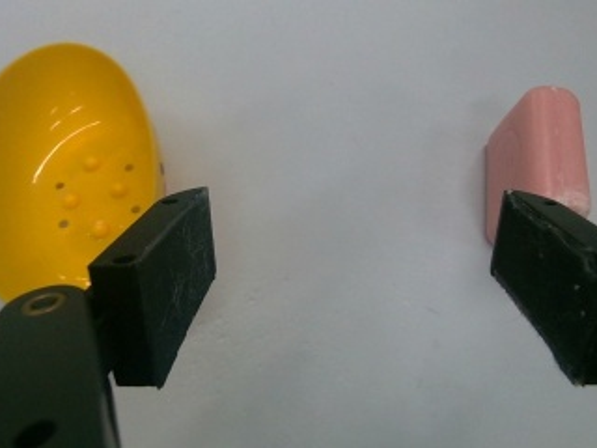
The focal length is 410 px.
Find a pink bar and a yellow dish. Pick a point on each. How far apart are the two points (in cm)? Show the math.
Pink bar: pixel (538, 148), depth ≈ 19.5 cm
Yellow dish: pixel (58, 176), depth ≈ 19.0 cm
Offset in the image plane ≈ 23.0 cm
Depth offset = 19.5 - 19.0 = 0.5 cm
Straight-line distance = √(offset in the image plane² + depth offset²) = √(23.0² + 0.5²) = 23.0 cm
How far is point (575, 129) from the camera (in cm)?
19.9
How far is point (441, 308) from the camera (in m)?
0.209
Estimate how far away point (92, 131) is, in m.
0.198
